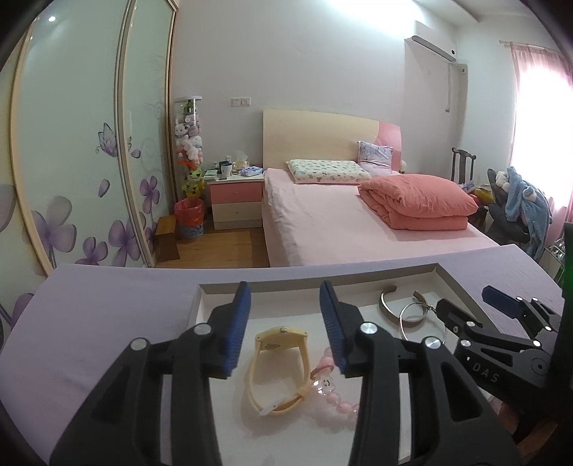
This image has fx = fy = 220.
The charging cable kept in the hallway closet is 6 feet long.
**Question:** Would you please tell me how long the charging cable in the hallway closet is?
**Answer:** The charging cable is 6 feet long.

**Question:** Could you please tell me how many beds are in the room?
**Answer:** Just one bed.

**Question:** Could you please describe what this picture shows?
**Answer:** A black gripper is held over a white tray with a few small items in it, including a cream band-shaped object and a pink one, on a pale table in a bedroom with a pink bed and flower-patterned wardrobe doors.

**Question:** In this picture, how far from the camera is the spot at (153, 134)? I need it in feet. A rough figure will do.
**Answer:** approximately 4 feet

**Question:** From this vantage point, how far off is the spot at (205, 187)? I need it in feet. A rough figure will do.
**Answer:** approximately 6 feet

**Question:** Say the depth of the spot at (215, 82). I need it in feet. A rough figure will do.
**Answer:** approximately 5 feet

